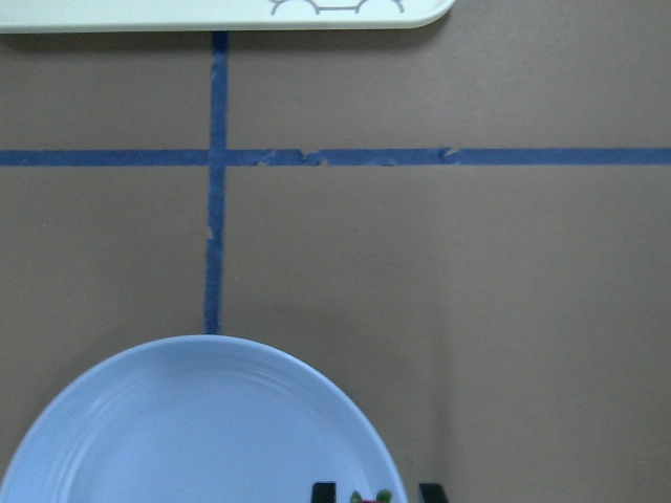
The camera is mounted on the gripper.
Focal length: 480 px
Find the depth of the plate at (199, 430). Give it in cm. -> approx. 25.6 cm
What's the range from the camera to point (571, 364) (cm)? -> approx. 25.8 cm
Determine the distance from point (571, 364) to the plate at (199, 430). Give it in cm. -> approx. 20.0 cm
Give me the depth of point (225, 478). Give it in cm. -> approx. 25.2 cm
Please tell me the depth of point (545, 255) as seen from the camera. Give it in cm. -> approx. 26.5 cm
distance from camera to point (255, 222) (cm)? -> approx. 27.3 cm
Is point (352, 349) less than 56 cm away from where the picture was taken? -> yes
